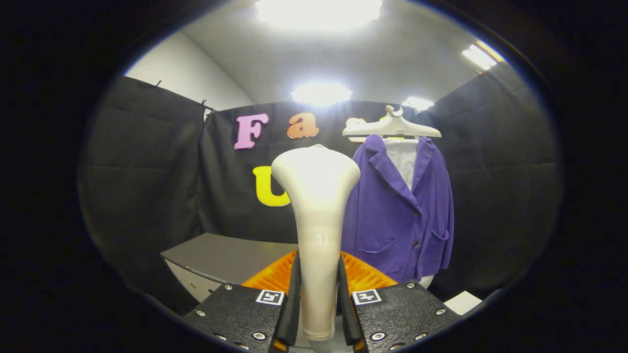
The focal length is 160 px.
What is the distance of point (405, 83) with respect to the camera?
6.765 ft

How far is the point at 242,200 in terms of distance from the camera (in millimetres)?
978

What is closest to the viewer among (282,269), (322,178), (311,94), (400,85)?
(282,269)

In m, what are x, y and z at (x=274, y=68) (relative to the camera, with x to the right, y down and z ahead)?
(-0.650, -1.973, 1.754)

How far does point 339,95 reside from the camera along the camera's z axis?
2.798m

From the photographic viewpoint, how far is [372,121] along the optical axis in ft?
3.620

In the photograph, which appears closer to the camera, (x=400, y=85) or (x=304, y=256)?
(x=304, y=256)

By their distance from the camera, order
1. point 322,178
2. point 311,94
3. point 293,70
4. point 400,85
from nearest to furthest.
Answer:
point 322,178
point 293,70
point 400,85
point 311,94

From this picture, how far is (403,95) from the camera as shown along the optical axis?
8.391ft

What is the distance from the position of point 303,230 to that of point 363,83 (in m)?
3.140

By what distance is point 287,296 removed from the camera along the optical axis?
6.7 centimetres

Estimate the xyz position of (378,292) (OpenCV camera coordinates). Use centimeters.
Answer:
(3.2, 6.6, 6.0)

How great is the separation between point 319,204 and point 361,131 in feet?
1.472

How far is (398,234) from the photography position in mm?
415

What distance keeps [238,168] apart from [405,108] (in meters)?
1.449

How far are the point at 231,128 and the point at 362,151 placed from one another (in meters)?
1.011

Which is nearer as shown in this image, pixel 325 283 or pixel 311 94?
pixel 325 283

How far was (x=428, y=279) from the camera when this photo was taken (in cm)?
36.8

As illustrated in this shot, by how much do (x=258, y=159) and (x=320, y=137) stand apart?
0.458 m

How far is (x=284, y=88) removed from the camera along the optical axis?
2.430 m

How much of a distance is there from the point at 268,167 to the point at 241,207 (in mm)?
353

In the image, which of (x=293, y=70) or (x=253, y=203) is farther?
(x=293, y=70)

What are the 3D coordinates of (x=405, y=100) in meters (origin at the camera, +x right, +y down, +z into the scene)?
(1.954, -2.109, 2.767)
